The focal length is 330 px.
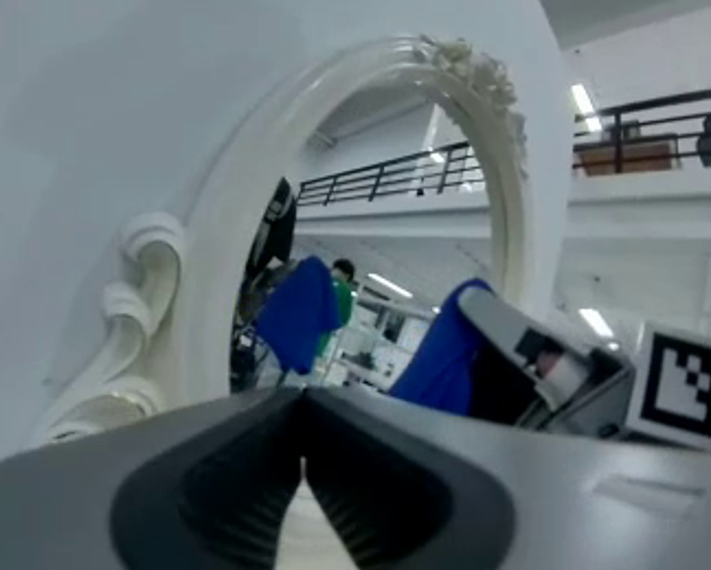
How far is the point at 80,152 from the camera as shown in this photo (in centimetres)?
17.8

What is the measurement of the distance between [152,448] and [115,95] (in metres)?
0.258

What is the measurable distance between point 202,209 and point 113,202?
0.233ft

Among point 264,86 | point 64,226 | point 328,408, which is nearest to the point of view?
point 328,408

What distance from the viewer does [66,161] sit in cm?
17.3

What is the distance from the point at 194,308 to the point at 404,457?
0.205 meters

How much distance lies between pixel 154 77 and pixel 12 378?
269 millimetres

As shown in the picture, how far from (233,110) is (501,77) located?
0.390 metres

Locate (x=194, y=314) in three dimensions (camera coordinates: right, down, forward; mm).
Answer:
(-120, 25, 231)

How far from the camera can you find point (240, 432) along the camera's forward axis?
0.080 m

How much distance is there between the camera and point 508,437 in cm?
7.9

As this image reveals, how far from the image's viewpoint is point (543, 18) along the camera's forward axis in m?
0.663

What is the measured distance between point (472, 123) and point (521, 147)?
9.0 cm

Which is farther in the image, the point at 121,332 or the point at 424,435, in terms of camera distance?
the point at 121,332

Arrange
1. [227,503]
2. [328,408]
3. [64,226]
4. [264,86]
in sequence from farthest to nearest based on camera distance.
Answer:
[264,86] → [64,226] → [328,408] → [227,503]

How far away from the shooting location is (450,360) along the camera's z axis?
24.6 cm

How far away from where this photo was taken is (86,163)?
0.183 metres

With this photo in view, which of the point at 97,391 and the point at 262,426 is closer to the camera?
the point at 262,426

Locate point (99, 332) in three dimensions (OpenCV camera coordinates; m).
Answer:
(-0.191, 0.043, 0.207)

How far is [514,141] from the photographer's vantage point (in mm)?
475

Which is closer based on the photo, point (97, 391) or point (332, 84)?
point (97, 391)

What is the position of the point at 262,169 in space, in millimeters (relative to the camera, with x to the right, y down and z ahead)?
(-74, -93, 248)

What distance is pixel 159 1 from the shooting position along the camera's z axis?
0.183 m
